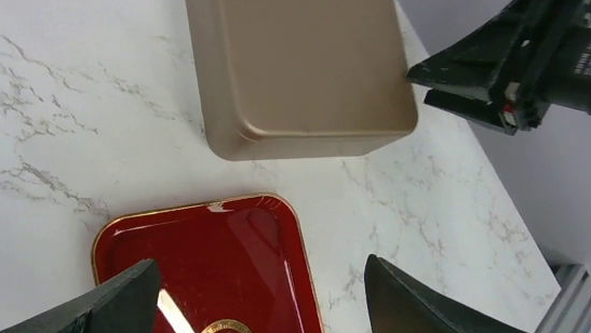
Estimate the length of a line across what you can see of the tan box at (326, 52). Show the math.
Physical size: about 18.5 cm
Endpoints: (195, 58), (403, 50)
Size in the image = sqrt((403 - 195)^2 + (58 - 50)^2) = 208 px
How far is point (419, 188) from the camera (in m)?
0.462
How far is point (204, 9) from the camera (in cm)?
32.9
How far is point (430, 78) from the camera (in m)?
0.357
